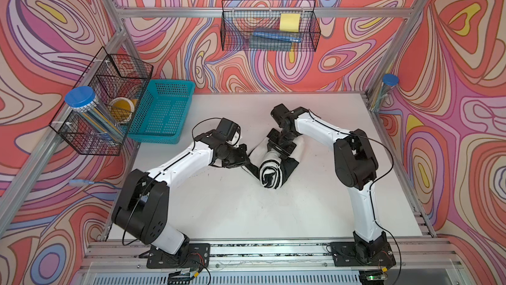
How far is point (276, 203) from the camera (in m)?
0.86
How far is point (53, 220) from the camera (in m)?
0.64
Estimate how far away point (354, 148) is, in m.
0.61
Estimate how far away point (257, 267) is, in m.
0.73
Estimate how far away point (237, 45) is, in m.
1.05
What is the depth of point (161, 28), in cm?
98.0
